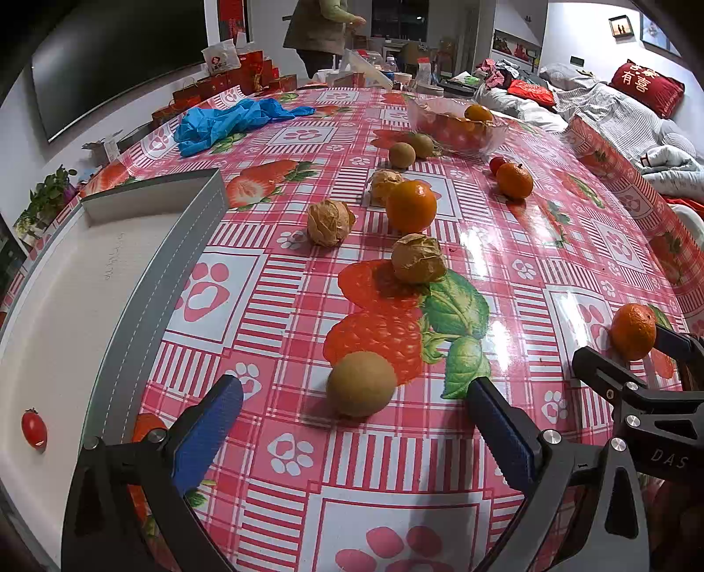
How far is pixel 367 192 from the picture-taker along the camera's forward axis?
0.206 meters

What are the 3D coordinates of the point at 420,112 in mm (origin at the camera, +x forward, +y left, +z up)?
(236, -72, 203)

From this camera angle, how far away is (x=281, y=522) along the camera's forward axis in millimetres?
80

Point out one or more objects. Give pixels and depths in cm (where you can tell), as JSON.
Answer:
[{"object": "white tray", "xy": [145, 282], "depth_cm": 10.7}, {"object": "brown kiwi", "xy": [362, 384], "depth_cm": 9.5}, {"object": "cherry tomato", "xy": [34, 429]}]

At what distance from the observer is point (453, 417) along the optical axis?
0.107m

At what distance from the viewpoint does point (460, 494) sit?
0.086 meters

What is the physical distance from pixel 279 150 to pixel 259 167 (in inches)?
1.64

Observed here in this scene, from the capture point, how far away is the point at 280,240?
0.560 ft

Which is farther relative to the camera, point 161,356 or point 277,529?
point 161,356

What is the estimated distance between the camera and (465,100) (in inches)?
21.66

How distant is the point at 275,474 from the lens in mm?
92

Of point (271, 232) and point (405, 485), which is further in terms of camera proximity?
point (271, 232)

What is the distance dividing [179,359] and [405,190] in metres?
0.161

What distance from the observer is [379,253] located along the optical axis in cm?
16.4

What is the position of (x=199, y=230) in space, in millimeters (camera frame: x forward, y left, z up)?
(156, 103, 47)

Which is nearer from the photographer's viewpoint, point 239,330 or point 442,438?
point 442,438

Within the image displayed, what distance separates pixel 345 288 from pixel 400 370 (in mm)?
54

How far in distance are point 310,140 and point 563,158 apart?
43.9 cm
